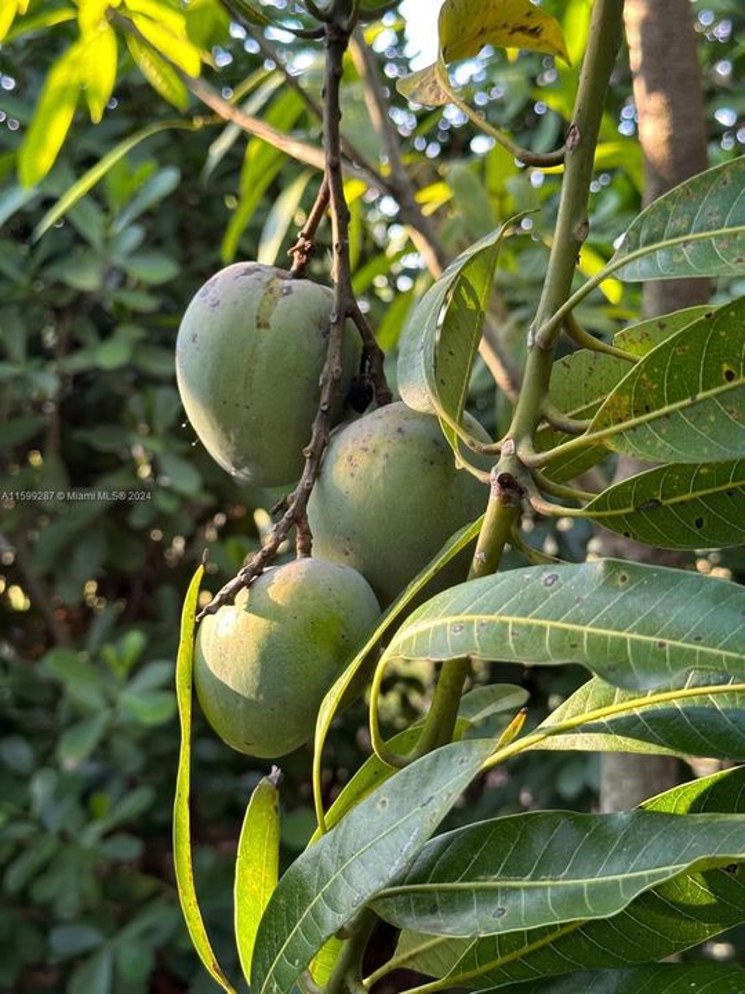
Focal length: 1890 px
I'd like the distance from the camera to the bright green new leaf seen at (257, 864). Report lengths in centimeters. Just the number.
85.8
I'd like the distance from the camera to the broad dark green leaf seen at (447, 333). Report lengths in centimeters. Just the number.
82.8
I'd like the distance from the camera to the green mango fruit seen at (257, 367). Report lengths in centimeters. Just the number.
90.5
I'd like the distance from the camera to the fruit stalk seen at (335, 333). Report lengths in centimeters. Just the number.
88.1
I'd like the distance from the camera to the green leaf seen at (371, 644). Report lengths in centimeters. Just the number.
77.0
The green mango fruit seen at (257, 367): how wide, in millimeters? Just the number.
86
